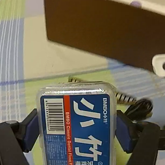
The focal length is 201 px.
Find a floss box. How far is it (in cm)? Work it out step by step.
Location: (76, 128)
Opposite edges: (39, 126), (115, 125)
Size in the image = sqrt((115 - 39)^2 + (126 - 125)^2) = 76 px
Actual size: about 4.7 cm
Depth = focal length * actual size / size in the image = 201 * 4.7 / 76 = 12.4 cm
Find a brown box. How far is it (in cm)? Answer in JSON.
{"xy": [125, 34], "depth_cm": 30.4}
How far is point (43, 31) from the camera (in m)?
0.398
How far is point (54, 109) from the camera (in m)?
0.120
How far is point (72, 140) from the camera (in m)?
0.120
